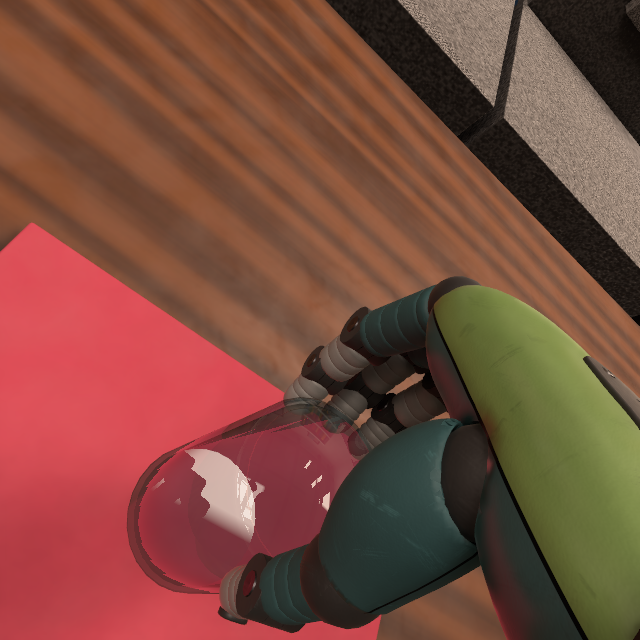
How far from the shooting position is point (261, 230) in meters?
0.42

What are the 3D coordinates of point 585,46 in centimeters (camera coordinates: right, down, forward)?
(75.8, -78.1, 145.3)

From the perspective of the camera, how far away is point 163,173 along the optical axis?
14.88 inches

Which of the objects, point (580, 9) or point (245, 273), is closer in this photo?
point (245, 273)

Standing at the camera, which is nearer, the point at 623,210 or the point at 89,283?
the point at 89,283

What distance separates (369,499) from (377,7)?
1059mm

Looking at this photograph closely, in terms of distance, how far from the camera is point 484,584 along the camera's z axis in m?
0.42

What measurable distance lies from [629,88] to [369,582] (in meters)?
1.82

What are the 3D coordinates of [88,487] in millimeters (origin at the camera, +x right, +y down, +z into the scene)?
(-121, 87, 265)

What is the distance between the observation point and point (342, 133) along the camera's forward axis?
53.0 cm

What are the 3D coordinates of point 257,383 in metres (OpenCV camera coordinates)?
(-0.043, 0.043, 0.348)

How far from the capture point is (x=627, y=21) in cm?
137.9

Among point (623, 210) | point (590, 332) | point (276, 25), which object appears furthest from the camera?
point (623, 210)

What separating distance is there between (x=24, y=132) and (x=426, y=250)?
377 millimetres

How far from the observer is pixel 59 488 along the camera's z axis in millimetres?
257

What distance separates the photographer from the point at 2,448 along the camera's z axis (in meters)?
0.25

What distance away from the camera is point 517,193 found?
115.3 cm

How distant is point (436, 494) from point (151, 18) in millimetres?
467

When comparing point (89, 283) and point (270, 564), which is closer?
point (270, 564)

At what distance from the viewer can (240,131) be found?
44.1 cm

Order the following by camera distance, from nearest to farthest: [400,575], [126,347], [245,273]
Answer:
1. [400,575]
2. [126,347]
3. [245,273]

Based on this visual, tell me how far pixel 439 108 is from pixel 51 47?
865 mm

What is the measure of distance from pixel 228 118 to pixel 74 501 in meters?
0.32
